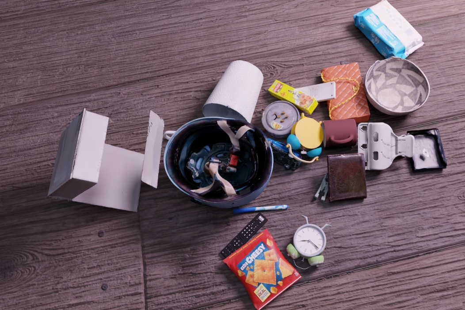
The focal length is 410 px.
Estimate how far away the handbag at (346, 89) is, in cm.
114.4
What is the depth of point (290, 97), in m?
1.119
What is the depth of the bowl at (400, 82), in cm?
112.7
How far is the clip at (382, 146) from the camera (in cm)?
106.1
